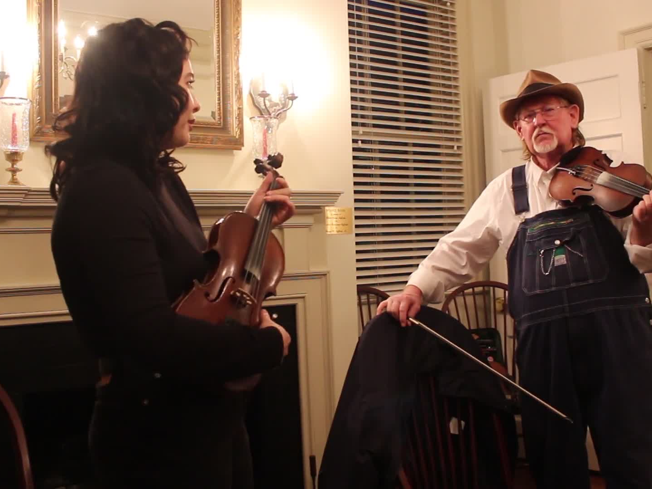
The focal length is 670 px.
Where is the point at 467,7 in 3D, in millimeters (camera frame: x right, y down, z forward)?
(816, -1369, 3859)

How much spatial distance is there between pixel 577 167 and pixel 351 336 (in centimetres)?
135

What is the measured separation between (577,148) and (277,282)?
103 centimetres

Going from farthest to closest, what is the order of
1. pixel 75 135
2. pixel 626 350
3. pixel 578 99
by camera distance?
1. pixel 578 99
2. pixel 626 350
3. pixel 75 135

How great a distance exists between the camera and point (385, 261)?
11.7 ft

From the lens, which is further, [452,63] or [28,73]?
[452,63]

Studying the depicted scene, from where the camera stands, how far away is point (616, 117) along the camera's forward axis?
310 centimetres

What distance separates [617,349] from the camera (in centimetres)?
171

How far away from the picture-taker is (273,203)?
1.41 metres

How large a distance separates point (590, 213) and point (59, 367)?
1807 mm

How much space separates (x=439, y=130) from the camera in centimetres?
382

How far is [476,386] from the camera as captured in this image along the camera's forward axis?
167cm

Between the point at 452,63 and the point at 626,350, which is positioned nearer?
the point at 626,350

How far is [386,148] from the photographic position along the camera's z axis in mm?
3536

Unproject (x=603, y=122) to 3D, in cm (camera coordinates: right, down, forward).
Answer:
(131, -58, 315)

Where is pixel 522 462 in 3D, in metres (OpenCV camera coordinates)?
(1.00, 1.11, 3.40)

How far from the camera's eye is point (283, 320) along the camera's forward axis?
9.02 feet

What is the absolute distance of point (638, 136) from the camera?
119 inches

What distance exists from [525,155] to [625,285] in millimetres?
575

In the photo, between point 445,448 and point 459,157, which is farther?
point 459,157

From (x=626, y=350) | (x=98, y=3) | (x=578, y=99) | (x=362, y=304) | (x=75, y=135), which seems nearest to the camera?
(x=75, y=135)

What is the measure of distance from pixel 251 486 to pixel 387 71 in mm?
2857

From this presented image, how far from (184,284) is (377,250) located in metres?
2.47
